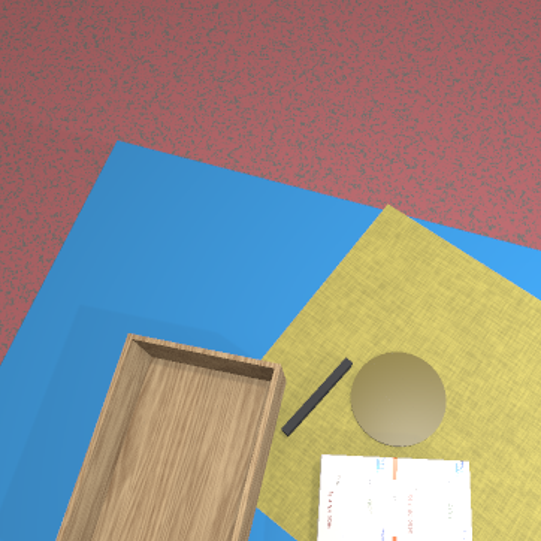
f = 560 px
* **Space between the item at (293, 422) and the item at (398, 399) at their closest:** 0.9cm
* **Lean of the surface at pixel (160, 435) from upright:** 90°
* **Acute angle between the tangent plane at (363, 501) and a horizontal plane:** 0°
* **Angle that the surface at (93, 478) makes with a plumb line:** 0°
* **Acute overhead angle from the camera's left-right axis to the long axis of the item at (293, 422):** 46°
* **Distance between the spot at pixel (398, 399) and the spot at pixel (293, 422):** 11.1cm
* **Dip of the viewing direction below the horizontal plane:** 65°
